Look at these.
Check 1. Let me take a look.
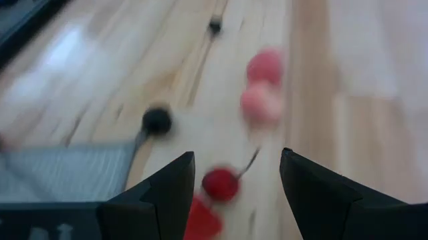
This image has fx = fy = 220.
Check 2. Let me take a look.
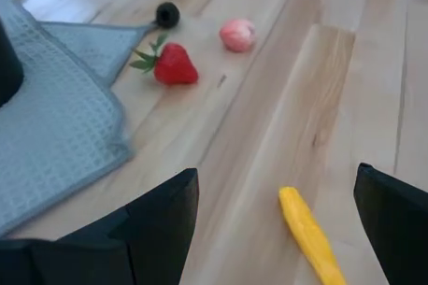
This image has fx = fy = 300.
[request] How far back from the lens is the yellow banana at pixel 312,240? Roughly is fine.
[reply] 16 cm
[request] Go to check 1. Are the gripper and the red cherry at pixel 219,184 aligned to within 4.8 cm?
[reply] yes
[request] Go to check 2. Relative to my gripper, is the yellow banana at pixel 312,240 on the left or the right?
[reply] right
